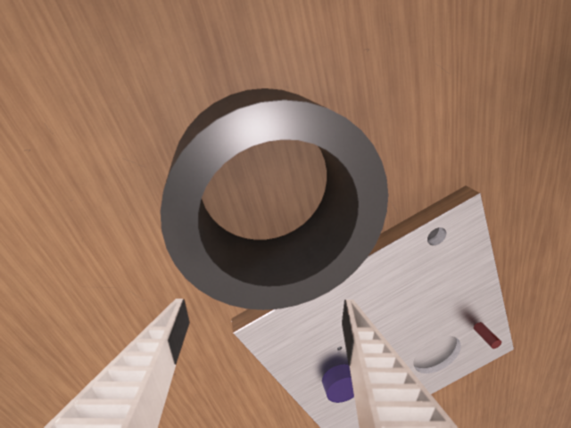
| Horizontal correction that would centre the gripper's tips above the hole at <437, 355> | 20.9 cm |
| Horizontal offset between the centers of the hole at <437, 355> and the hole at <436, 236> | 12.5 cm |
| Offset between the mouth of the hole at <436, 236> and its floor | 0.8 cm |
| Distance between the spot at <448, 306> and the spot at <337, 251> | 14.2 cm |
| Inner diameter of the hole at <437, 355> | 4.5 cm |
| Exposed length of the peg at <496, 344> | 2.0 cm |
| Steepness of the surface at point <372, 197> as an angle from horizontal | 0 deg |
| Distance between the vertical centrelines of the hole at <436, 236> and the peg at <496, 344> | 11.3 cm |
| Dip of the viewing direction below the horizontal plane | 61 deg |
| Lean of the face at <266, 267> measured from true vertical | 0 deg |
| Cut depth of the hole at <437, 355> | 0.5 cm |
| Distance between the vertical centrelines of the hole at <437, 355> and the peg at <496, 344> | 4.2 cm |
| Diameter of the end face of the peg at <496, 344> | 0.9 cm |
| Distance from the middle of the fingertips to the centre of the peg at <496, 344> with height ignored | 22.0 cm |
